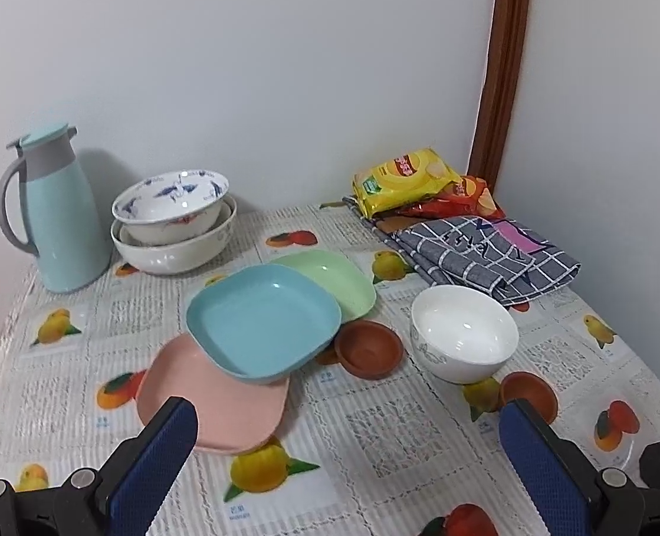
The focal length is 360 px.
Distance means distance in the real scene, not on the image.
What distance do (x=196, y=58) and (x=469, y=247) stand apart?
1.746 feet

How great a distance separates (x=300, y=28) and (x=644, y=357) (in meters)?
0.852

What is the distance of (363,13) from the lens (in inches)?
21.30

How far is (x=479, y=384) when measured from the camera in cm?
36.2

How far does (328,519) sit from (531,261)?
481 mm

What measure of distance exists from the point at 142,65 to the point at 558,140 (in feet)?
2.547

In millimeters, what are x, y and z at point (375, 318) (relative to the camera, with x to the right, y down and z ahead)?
(56, 62, 442)

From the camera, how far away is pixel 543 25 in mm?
540

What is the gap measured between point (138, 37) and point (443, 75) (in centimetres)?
58.7

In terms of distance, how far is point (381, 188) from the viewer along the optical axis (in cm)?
61.2

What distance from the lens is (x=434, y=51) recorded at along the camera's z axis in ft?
2.062

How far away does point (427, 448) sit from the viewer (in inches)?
11.63

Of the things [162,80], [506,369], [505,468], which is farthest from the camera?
[162,80]

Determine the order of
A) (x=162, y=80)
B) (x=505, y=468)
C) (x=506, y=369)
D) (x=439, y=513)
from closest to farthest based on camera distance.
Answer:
(x=439, y=513)
(x=505, y=468)
(x=506, y=369)
(x=162, y=80)

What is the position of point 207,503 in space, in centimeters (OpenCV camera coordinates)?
(-10.4, 19.0, 24.1)

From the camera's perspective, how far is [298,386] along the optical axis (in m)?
0.353

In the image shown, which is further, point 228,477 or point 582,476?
point 228,477

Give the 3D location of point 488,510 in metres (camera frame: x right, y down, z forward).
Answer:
(0.137, 0.210, 0.242)

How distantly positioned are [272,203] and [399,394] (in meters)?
0.454

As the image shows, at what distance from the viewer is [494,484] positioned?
0.262 metres

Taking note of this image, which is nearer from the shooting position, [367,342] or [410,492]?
[410,492]

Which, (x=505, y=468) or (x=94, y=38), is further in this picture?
(x=94, y=38)

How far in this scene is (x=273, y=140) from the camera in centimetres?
61.9
